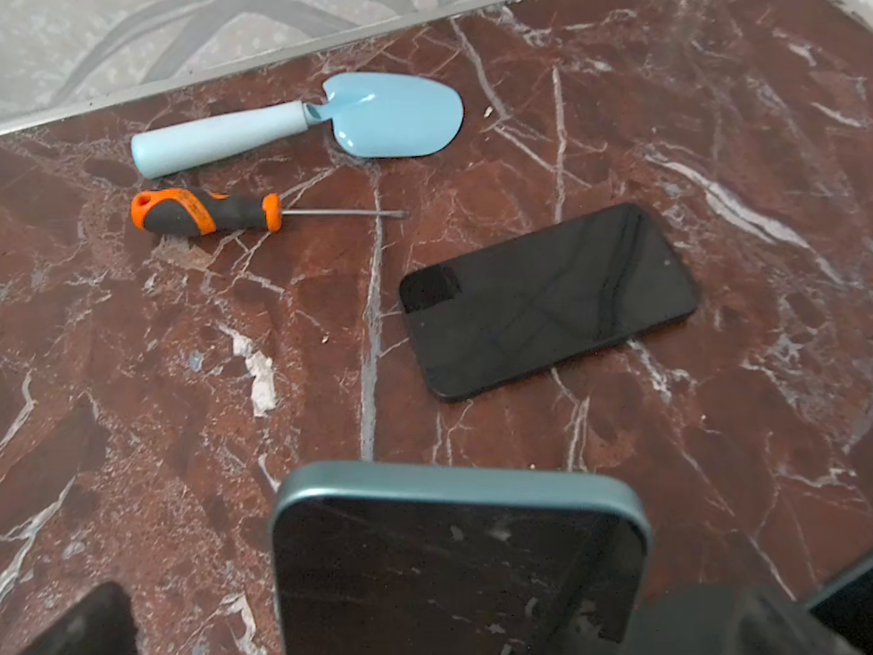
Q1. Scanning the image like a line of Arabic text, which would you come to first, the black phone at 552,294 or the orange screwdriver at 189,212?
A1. The black phone.

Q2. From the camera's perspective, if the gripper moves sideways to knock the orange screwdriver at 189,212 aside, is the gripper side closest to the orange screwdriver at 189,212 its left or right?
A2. Left.

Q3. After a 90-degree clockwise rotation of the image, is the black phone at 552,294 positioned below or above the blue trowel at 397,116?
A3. Below.

